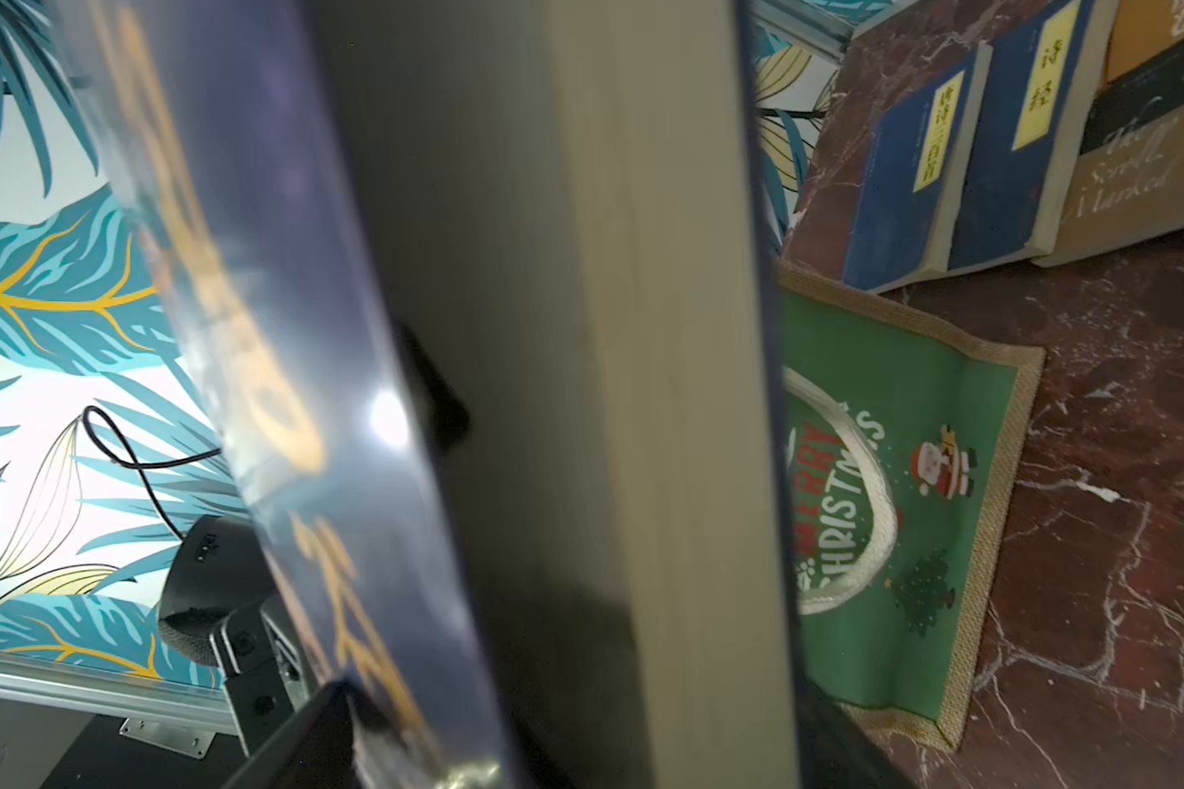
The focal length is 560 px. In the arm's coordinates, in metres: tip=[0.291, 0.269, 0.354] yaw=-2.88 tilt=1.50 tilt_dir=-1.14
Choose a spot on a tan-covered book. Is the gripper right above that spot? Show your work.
Tan-covered book: pixel (1173, 185)
Going straight down, the gripper lands: right of the picture
Gap right in the picture ≈ 0.130 m (as if seen from straight overhead; perspective puts the point's pixel left of the landing spot)
Gap up in the picture ≈ 0.266 m
Picture right, in the arm's axes = (cos(yaw), sin(yaw)) = (cos(-2.88), sin(-2.88)) = (-0.966, -0.259)
Picture up, in the arm's axes = (-sin(yaw), cos(yaw)) = (0.259, -0.966)
Move = gap right * picture right + gap up * picture up = 0.130 * (-0.966, -0.259) + 0.266 * (0.259, -0.966) = (-0.057, -0.291) m
Target = tip + move = (0.291, 0.269) + (-0.057, -0.291) = (0.234, -0.022) m
Length of the move = sqrt((-0.057)^2 + (-0.291)^2) = 0.297 m
Lined up (within 0.02 m)? 0.297 >= 0.02, so no
